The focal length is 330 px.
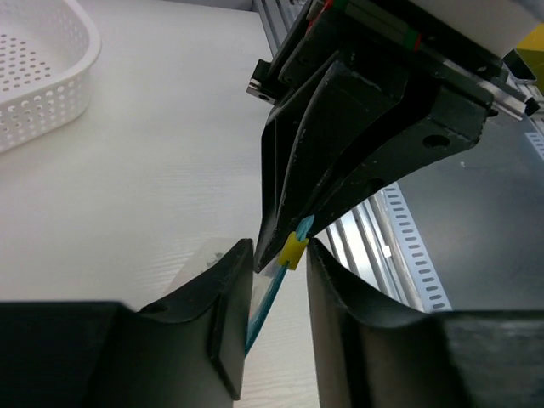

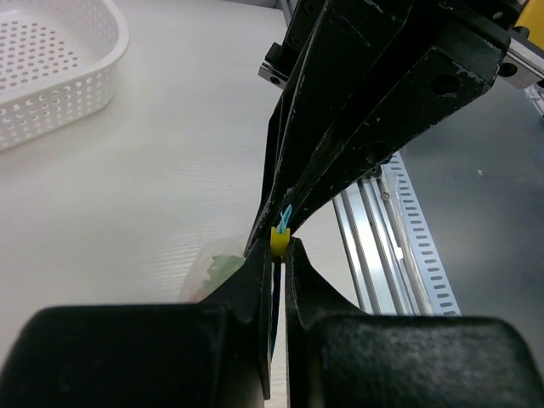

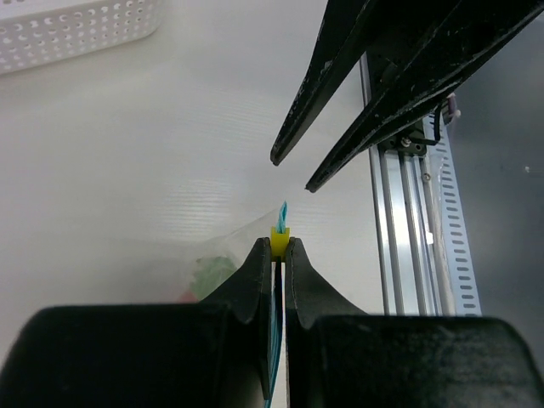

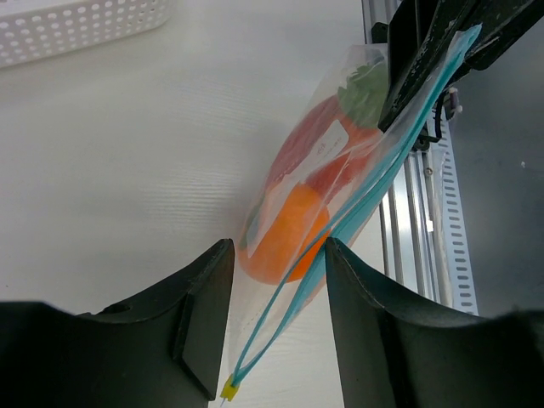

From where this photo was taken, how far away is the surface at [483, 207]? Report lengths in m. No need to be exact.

0.47 m

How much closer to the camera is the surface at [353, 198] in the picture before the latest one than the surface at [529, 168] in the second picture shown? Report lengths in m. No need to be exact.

0.18 m

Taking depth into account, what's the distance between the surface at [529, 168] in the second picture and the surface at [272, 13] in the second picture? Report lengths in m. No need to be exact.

0.53 m

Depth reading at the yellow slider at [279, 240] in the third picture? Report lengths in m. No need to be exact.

0.13 m

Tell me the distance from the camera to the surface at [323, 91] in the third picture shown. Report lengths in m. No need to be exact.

0.13 m

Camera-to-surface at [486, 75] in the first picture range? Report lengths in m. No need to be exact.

0.11 m

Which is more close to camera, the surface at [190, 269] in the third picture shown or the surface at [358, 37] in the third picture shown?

The surface at [358, 37] in the third picture shown

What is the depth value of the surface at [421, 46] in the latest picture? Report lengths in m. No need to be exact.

0.15 m

